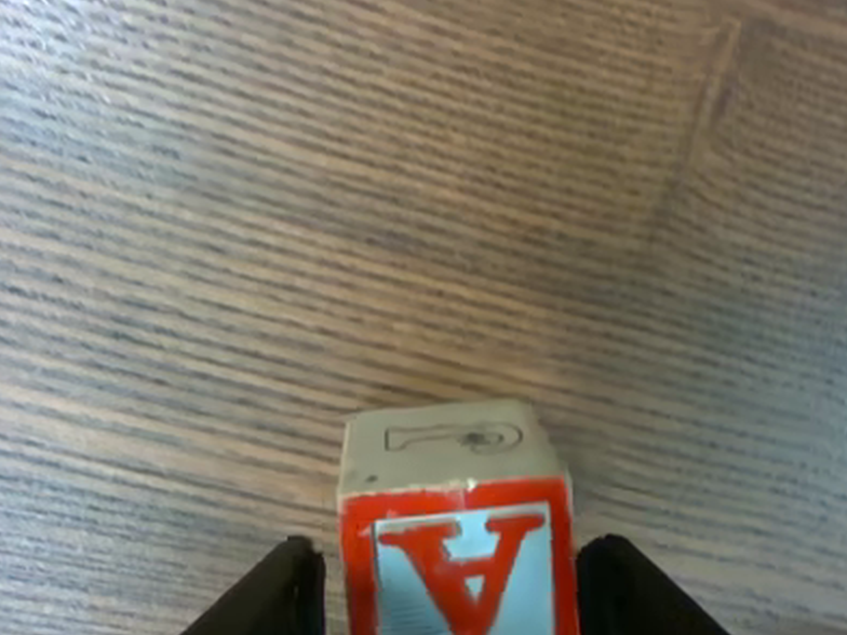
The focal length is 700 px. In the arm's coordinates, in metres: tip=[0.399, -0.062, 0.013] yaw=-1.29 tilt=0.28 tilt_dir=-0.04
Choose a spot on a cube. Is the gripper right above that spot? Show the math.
Cube: at (461, 597)
Spot straight below the gripper: (455, 574)
Offset right in the picture ≈ -0.001 m
Offset up in the picture ≈ 0.004 m
Picture right, in the arm's axes = (cos(yaw), sin(yaw)) = (cos(-1.29), sin(-1.29)) = (0.277, -0.961)
Picture up, in the arm's axes = (-sin(yaw), cos(yaw)) = (0.961, 0.277)
Move = offset right × picture right + offset up × picture up = -0.001 × (0.277, -0.961) + 0.004 × (0.961, 0.277) = (0.004, 0.002) m
New position = tip + move = (0.399, -0.062) + (0.004, 0.002) = (0.403, -0.060) m
Length of the move = √(0.004² + 0.002²) = 0.004 m
Lined up (within 0.02 m)? 0.004 < 0.02, so yes
